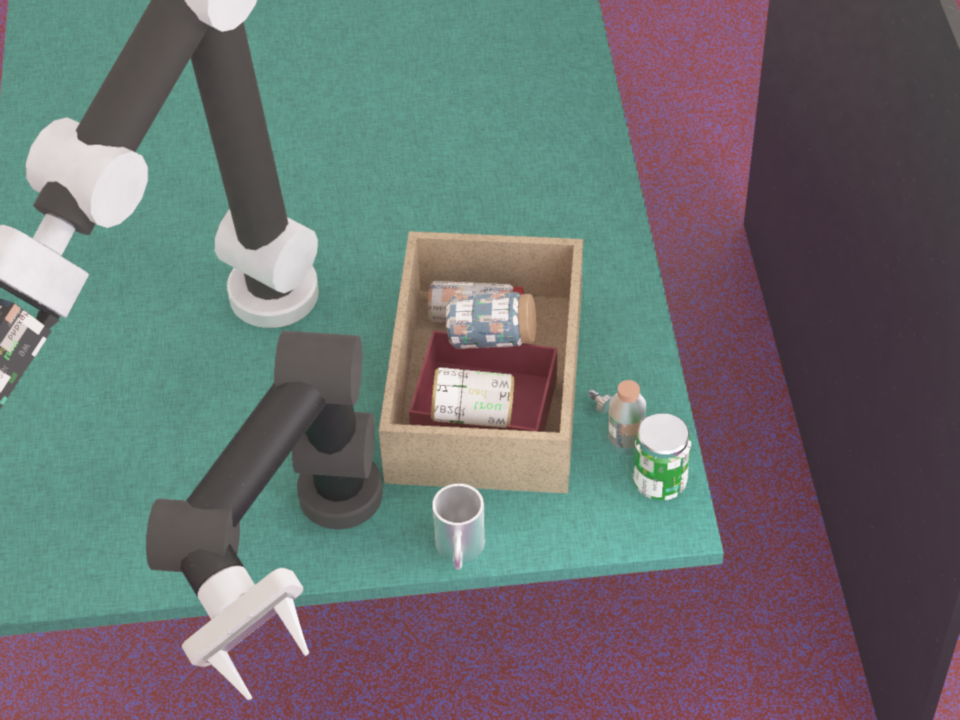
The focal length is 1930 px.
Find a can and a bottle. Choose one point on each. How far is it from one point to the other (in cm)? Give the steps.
Can: at (472, 397), depth: about 264.7 cm
Bottle: at (625, 417), depth: about 268.7 cm
Gap across the image: about 21.5 cm
Depth gap = 268.7 - 264.7 = 4.0 cm
Total distance = sqrt(gap across the image^2 + depth gap^2) = sqrt(21.5^2 + 4.0^2) = 21.9 cm
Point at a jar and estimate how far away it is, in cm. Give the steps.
Location: (491, 320)
Edges: (446, 322), (535, 318)
Apparent size = sqrt((535 - 446)^2 + (322 - 318)^2) = 89 px
True size: about 12.8 cm
Depth = focal length * true size / apparent size = 1930 * 12.8 / 89 = 277.6 cm
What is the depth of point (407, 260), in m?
2.842
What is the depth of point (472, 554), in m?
2.630
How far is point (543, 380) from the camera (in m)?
2.835
